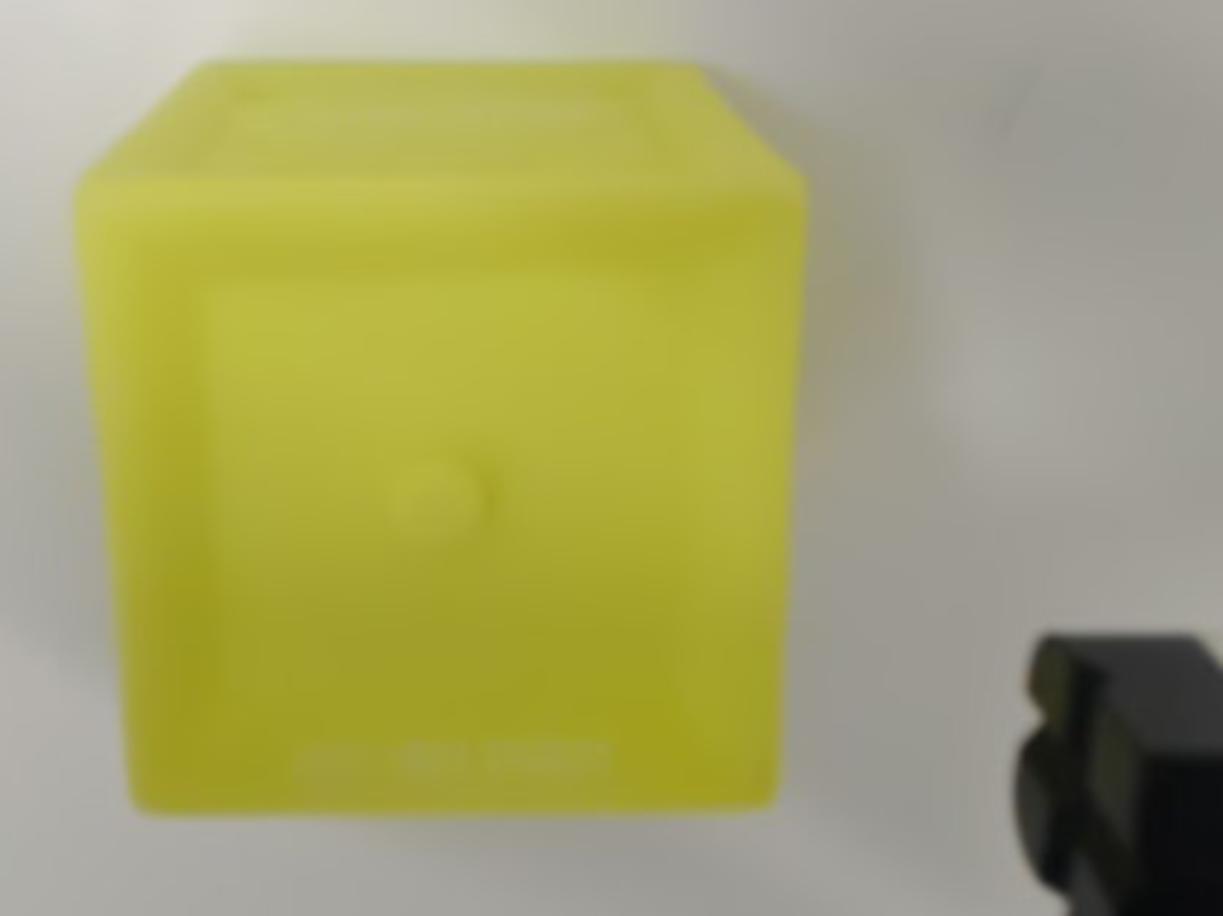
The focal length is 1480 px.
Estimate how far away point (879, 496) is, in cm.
17.4
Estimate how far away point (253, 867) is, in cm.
18.8
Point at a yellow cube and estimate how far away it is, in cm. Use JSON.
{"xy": [443, 329], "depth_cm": 11.6}
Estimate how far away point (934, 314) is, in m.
0.168
